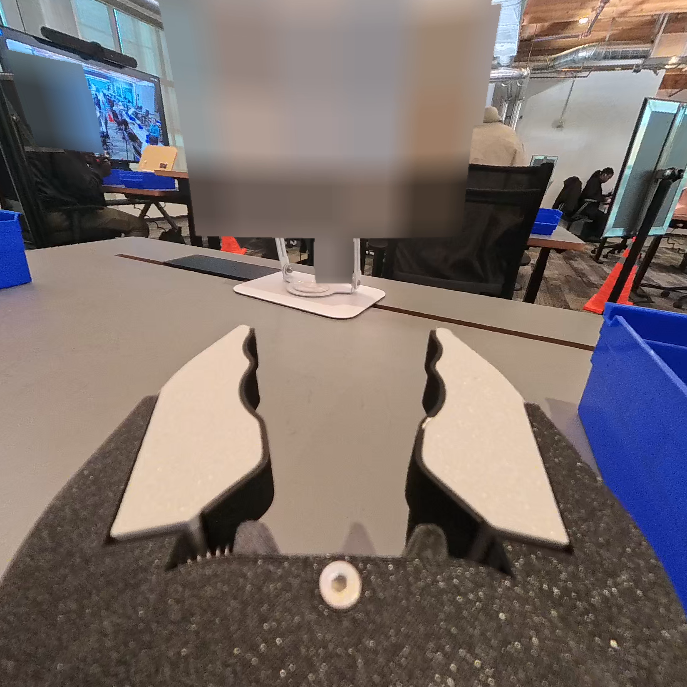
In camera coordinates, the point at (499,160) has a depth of 116.2 cm.
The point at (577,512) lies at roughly 6.3 cm from the camera.
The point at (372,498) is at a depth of 21.4 cm.
